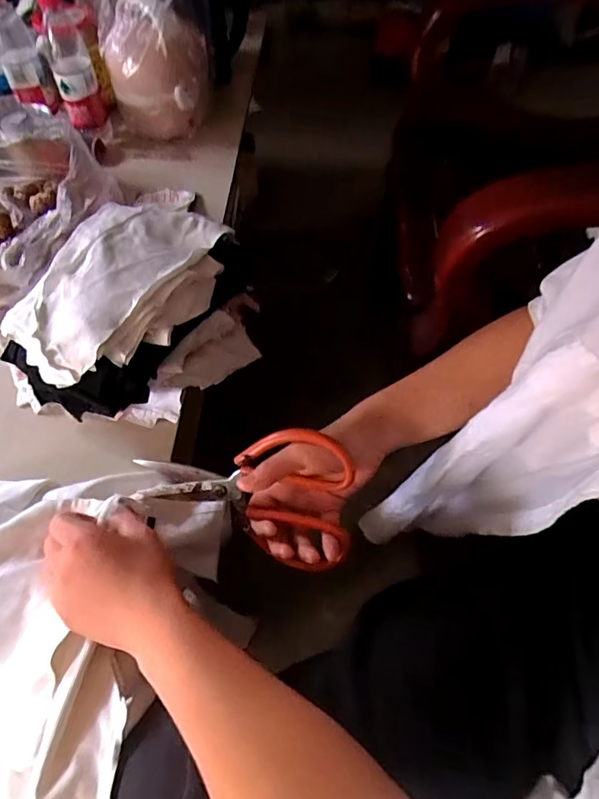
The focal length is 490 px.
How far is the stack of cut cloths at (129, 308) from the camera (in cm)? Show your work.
Edge pixels: (2, 353), (258, 353)
Physical size ≈ 29.8 cm
Size in the image = 258 - 2 = 256 px
Distance = focal length × physical size / size in the image = 490 × 29.8 / 256 = 57.0 cm
